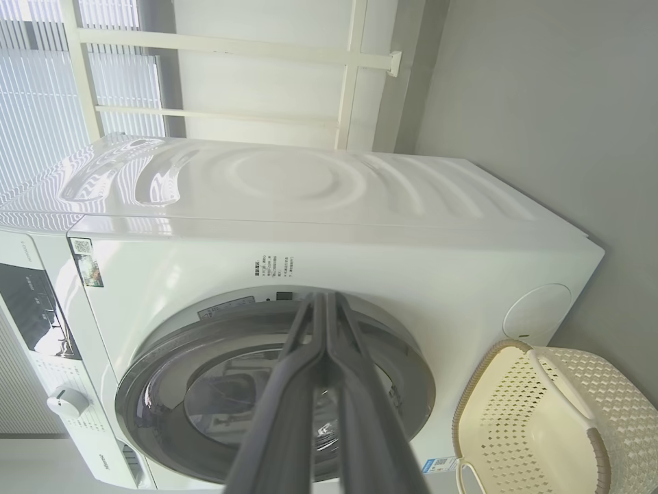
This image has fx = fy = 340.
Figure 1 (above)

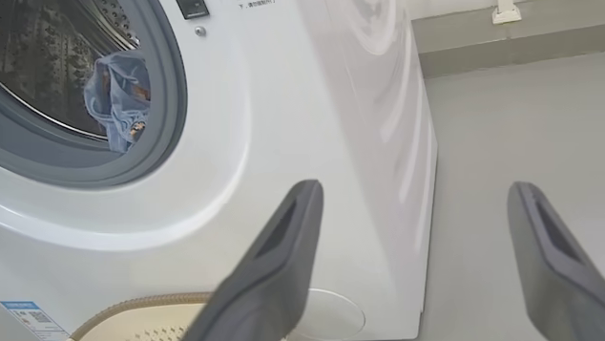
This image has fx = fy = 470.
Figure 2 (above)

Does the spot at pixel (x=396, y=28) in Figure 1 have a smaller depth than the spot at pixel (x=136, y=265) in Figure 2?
no
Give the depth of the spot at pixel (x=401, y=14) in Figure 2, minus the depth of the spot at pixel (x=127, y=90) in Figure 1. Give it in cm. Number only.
-48.7
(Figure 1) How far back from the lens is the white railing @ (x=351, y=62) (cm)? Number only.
115.9
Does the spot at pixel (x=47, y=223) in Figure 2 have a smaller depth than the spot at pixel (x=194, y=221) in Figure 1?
no
